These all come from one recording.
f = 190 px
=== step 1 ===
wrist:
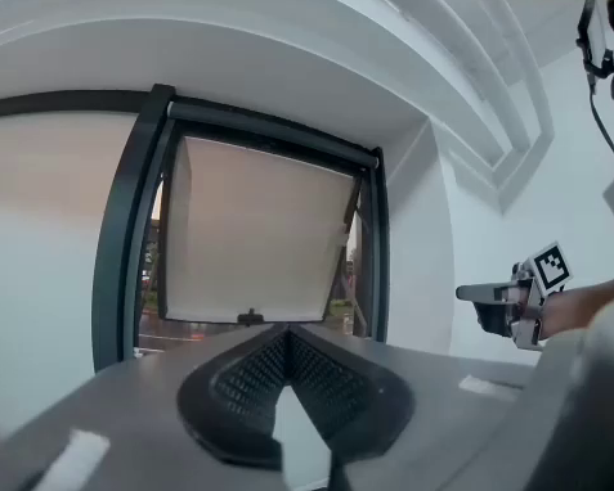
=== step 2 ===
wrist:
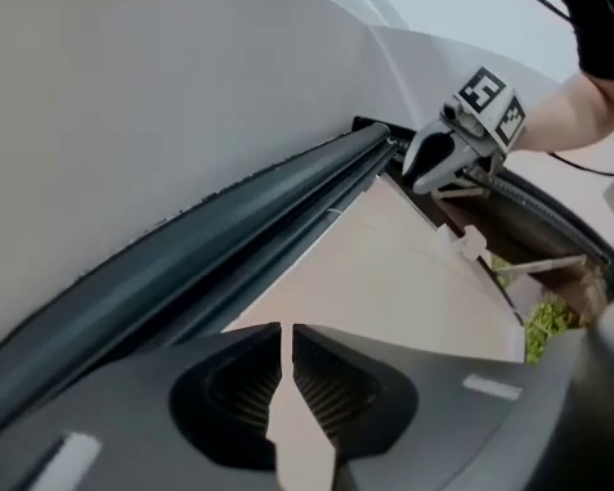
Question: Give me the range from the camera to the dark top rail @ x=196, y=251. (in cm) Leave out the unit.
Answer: 12.8

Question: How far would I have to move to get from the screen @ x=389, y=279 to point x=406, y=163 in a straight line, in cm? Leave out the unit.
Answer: 20.7

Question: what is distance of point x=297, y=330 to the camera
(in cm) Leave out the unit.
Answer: 10.3

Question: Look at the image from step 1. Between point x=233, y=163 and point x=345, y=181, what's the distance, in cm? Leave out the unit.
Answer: 52.5

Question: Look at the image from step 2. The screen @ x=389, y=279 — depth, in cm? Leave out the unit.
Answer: 35.6

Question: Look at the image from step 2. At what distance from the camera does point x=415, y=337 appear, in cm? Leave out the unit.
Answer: 31.5

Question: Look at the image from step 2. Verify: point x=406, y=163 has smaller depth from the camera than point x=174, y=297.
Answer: No

